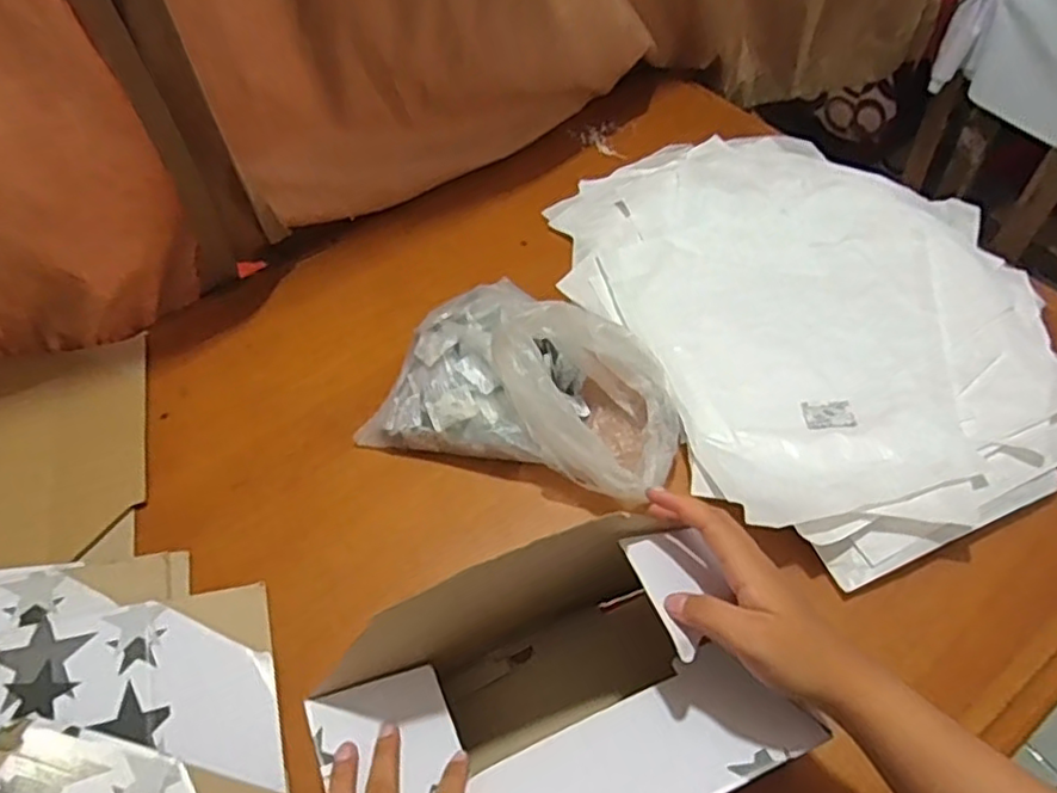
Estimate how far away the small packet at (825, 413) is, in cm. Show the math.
Edges: (803, 417), (854, 414)
Actual size ≈ 4.4 cm
Size in the image = √((854 - 803)² + (417 - 414)²) = 51 px
Focal length ≈ 730 px
Distance from the camera = focal length × actual size / size in the image = 730 × 4.4 / 51 = 63.0 cm
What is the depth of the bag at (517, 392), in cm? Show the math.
Edges: (402, 363), (682, 423)
Actual size ≈ 24.7 cm
Size in the image = √((682 - 402)² + (423 - 363)²) = 286 px
Distance from the camera = focal length × actual size / size in the image = 730 × 24.7 / 286 = 63.0 cm
